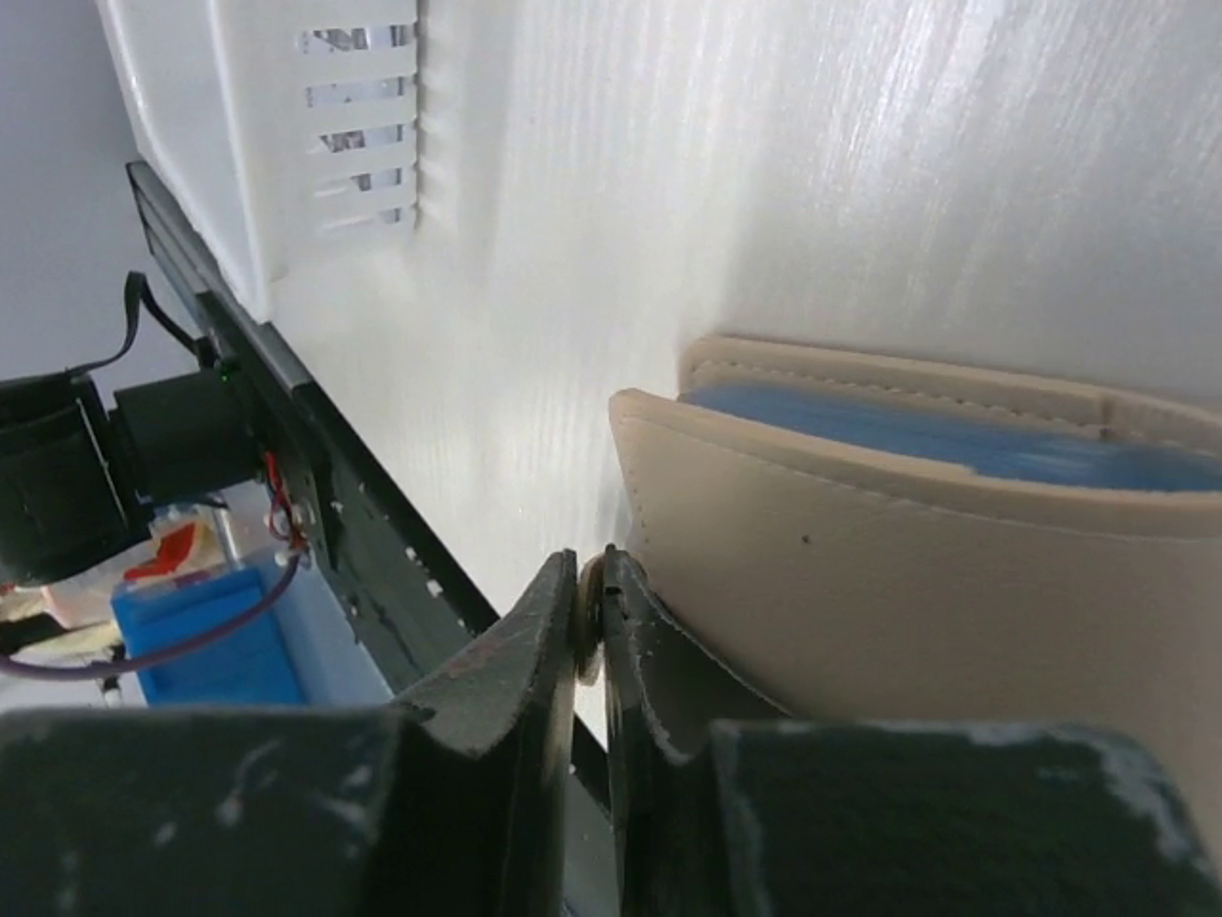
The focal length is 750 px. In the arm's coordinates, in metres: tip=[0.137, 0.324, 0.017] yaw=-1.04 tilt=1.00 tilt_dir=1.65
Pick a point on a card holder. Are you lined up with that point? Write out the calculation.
Card holder: at (1028, 587)
Where the gripper would land if lowered vertically: (619, 555)
Error right in the picture ≈ 0.076 m
Error up in the picture ≈ 0.042 m (measured parallel to the ground, though from here the point appears below the landing spot)
Picture right, in the arm's axes = (cos(yaw), sin(yaw)) = (cos(-1.04), sin(-1.04)) = (0.506, -0.862)
Picture up, in the arm's axes = (-sin(yaw), cos(yaw)) = (0.862, 0.506)
Move = error right × picture right + error up × picture up = 0.076 × (0.506, -0.862) + 0.042 × (0.862, 0.506) = (0.075, -0.044) m
Target = tip + move = (0.137, 0.324) + (0.075, -0.044) = (0.212, 0.280) m
Length of the move = √(0.075² + (-0.044)²) = 0.087 m
Lined up (within 0.02 m)? 0.087 ≥ 0.02, so no
